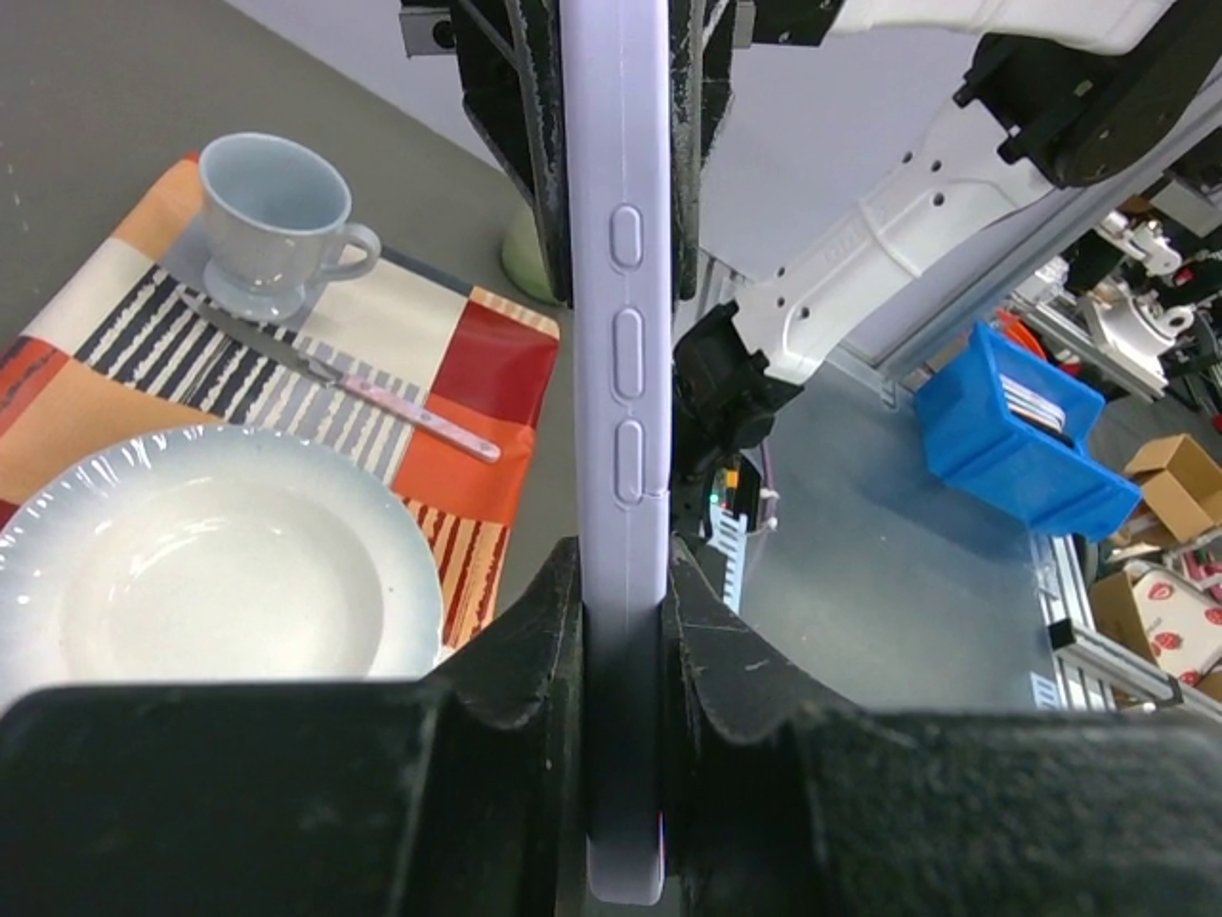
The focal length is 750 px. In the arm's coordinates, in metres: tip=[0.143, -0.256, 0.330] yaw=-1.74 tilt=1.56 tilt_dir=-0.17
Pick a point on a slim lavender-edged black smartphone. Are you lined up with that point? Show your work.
Slim lavender-edged black smartphone: at (623, 383)
Going straight down, the gripper lands at: (346, 852)
Offset right in the picture ≈ -0.027 m (as if seen from straight overhead; perspective puts the point's pixel right of the landing spot)
Offset up in the picture ≈ -0.013 m (as if seen from straight overhead; perspective puts the point's pixel above the landing spot)
Picture right, in the arm's axes = (cos(yaw), sin(yaw)) = (cos(-1.74), sin(-1.74)) = (-0.168, -0.986)
Picture up, in the arm's axes = (-sin(yaw), cos(yaw)) = (0.986, -0.168)
Move = offset right × picture right + offset up × picture up = -0.027 × (-0.168, -0.986) + (-0.013) × (0.986, -0.168) = (-0.008, 0.029) m
New position = tip + move = (0.143, -0.256) + (-0.008, 0.029) = (0.135, -0.227) m
Distance to move = √((-0.008)² + 0.029²) = 0.030 m
Lined up (within 0.02 m)? 0.030 ≥ 0.02, so no
